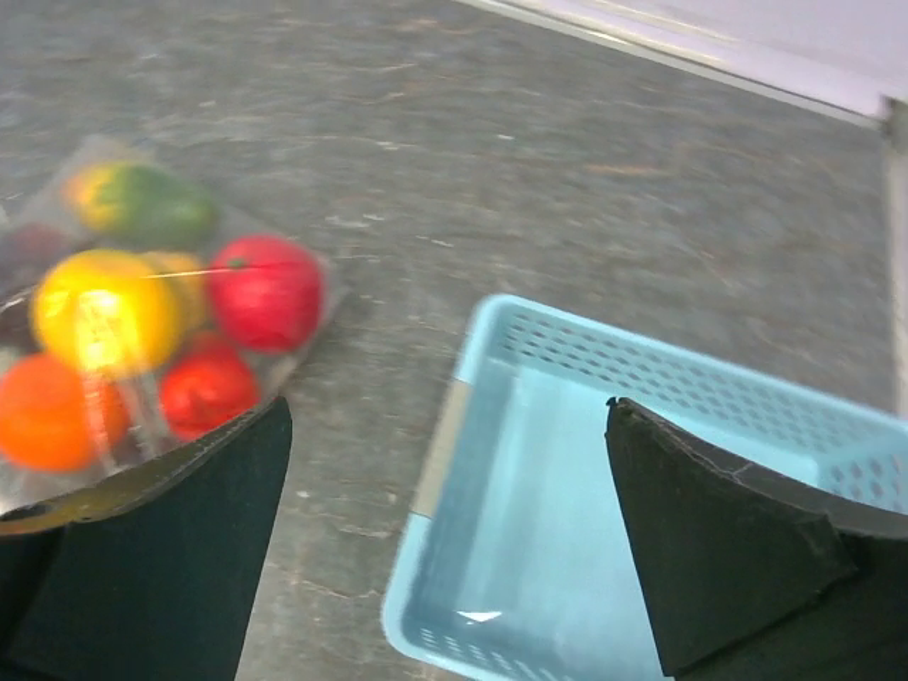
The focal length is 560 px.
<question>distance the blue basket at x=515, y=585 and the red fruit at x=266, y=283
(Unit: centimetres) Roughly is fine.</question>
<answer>25 centimetres</answer>
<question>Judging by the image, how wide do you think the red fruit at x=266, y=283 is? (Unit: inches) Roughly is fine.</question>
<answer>3 inches</answer>
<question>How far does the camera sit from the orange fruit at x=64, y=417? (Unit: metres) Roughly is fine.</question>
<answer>0.31 metres</answer>
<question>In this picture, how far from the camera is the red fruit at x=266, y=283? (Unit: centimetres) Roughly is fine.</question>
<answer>35 centimetres</answer>
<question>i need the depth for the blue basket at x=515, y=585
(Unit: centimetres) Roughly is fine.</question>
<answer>36 centimetres</answer>
